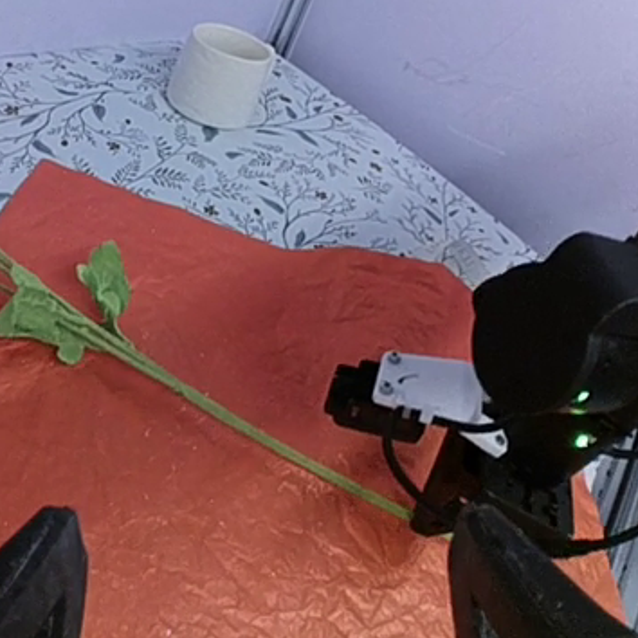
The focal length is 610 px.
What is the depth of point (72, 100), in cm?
59.7
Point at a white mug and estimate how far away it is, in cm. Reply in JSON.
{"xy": [222, 71], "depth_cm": 60.8}
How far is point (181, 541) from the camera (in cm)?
29.9
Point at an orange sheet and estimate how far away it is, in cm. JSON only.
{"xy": [233, 561], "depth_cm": 30.1}
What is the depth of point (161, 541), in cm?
29.6
